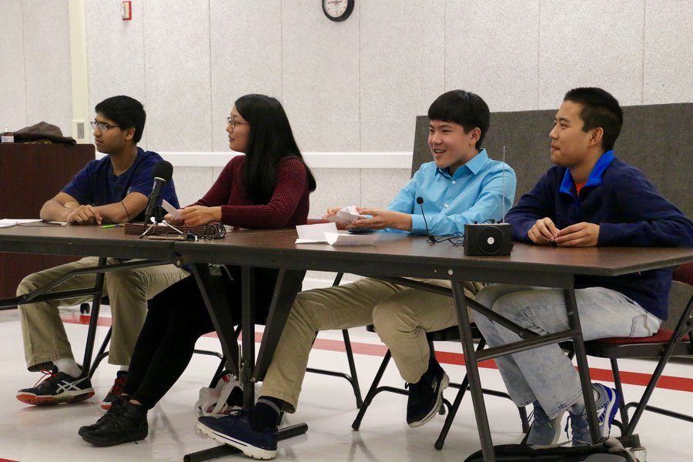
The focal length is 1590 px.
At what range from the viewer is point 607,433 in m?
4.18

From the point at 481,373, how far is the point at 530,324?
2779mm

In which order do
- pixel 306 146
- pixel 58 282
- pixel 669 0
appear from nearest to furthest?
pixel 58 282, pixel 669 0, pixel 306 146

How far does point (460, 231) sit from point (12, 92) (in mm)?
9250

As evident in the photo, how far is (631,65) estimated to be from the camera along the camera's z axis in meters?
8.43

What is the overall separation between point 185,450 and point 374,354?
267 cm

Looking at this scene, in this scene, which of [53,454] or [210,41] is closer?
[53,454]

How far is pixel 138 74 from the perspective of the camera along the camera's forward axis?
11930mm

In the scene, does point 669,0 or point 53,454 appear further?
point 669,0

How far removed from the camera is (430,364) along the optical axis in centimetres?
464

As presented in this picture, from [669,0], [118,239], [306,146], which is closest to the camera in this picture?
[118,239]

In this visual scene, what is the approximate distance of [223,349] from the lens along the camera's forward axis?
4.88m

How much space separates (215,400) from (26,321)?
46.2 inches

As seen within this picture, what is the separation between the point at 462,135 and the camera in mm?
5117

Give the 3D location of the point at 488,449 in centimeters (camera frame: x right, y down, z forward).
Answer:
(33, 51, 374)

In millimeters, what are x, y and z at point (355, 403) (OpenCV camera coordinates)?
(34, 657, 6059)

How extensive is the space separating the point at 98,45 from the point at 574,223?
322 inches

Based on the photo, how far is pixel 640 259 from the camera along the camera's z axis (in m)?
3.53

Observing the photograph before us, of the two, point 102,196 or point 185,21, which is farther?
point 185,21

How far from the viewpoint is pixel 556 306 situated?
395 centimetres

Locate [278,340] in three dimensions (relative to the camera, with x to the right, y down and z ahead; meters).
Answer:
(-0.20, 0.32, 4.69)

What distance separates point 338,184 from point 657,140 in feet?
11.4

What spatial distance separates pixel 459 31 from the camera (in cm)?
944
